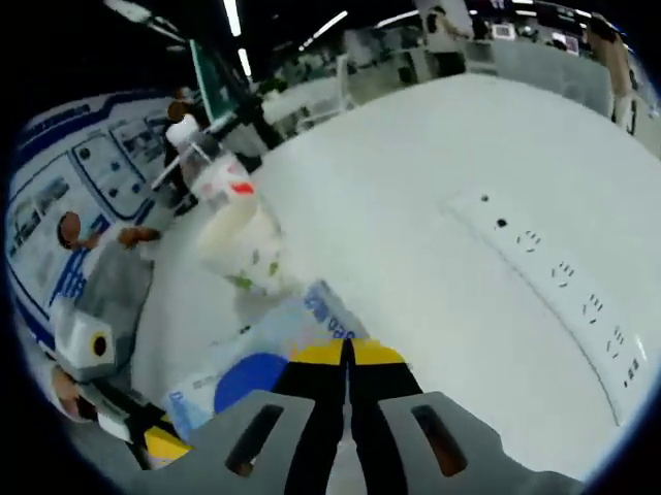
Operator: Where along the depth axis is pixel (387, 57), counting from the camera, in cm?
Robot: 284.5
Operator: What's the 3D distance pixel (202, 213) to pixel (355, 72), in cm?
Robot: 432.7
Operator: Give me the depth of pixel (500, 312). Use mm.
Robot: 108
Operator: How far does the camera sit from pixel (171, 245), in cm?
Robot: 41.0
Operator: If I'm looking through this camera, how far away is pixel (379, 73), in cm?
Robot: 314.8
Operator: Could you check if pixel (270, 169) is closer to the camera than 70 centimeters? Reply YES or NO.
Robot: YES.
